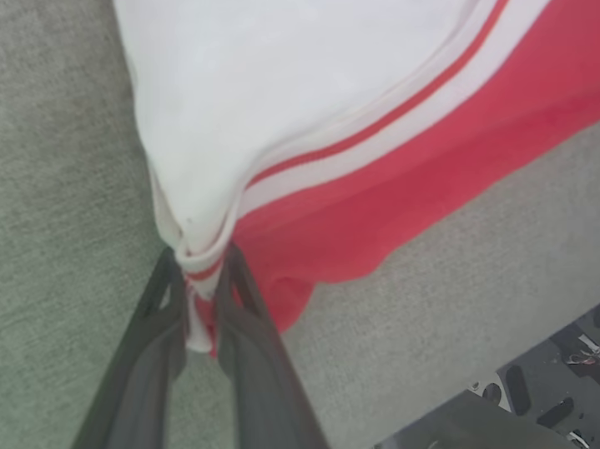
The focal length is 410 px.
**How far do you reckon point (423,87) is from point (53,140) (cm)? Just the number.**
9.3

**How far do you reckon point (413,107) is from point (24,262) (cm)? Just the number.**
10.5

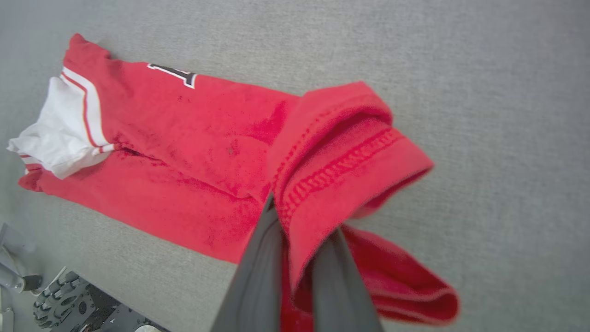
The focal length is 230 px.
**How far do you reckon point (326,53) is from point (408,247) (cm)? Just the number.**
16.0

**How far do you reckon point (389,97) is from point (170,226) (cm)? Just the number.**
20.8

